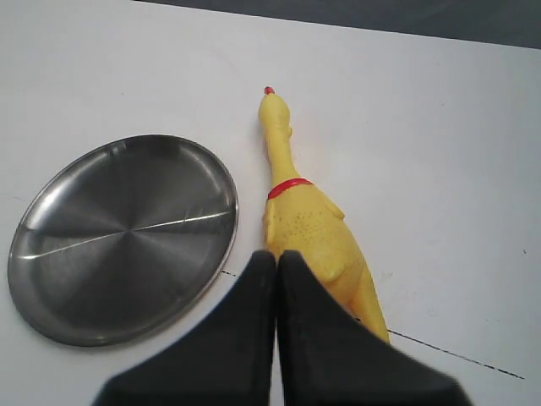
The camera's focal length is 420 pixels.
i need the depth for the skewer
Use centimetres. not in this picture
What depth would a depth sensor at the camera report for the plate at 119,238? Use centimetres. 47.6
Less than 90 centimeters between the lens and the chicken? Reply YES or NO. YES
I'd like the distance from the camera to the spot at 13,178. Use centimetres. 55.6
